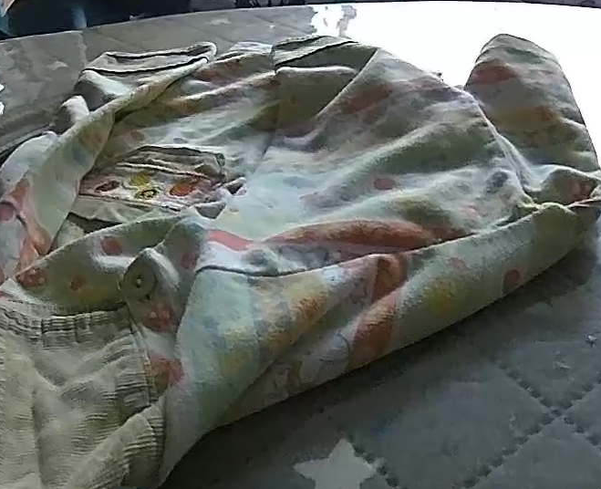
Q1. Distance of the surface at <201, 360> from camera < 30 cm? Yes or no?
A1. yes

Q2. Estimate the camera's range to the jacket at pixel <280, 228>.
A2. 27.3 cm

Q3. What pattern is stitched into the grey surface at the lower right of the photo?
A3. The surface bears a quilted pattern of crossing diagonal stitched lines.

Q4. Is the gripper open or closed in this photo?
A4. Cannot be determined; no gripper is visible

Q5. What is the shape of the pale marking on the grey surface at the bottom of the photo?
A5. A star

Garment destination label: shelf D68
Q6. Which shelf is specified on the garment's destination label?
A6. Shelf D68

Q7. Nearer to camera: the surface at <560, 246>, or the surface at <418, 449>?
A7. the surface at <418, 449>

